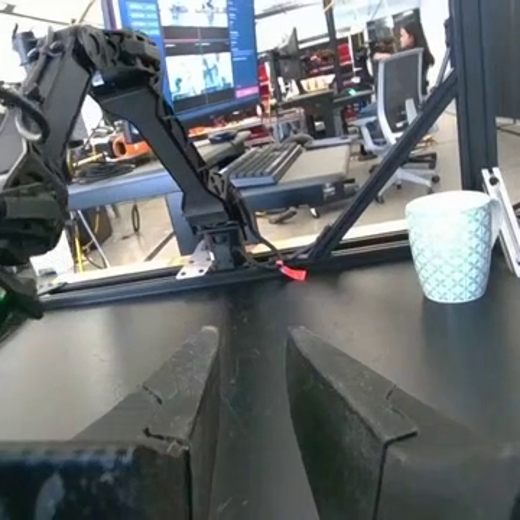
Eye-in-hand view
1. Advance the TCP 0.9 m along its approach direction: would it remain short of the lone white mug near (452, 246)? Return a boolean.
False
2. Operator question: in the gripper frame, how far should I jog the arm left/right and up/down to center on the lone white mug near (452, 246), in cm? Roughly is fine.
24 cm to the right and 9 cm down.
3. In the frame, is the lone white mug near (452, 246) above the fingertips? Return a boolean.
True.
